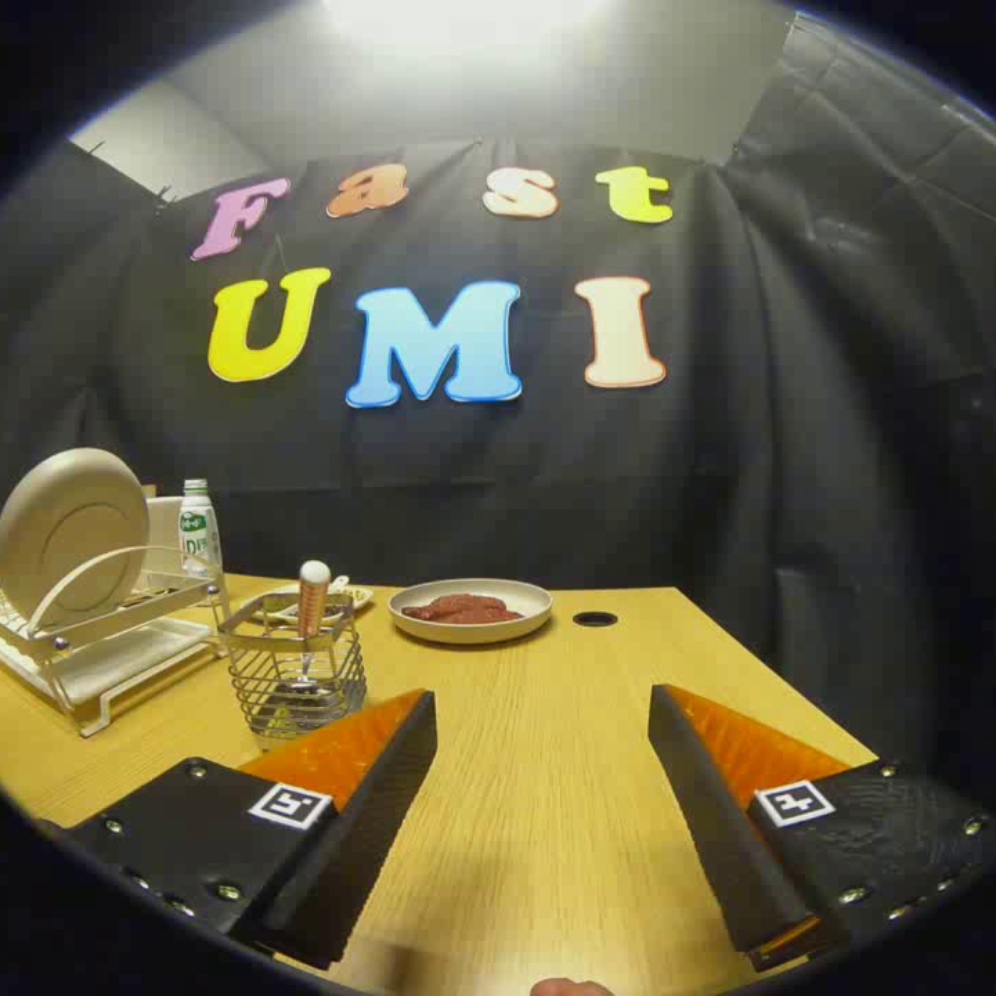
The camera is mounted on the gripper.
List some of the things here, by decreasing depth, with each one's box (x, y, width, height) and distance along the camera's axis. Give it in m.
1. peach letter I: [574, 277, 93, 112]; 0.842 m
2. blue letter M: [346, 281, 176, 127]; 0.822 m
3. yellow letter U: [209, 267, 122, 115]; 0.765 m
4. white shallow bowl: [387, 578, 165, 67]; 0.562 m
5. white plastic bottle: [178, 479, 45, 99]; 0.479 m

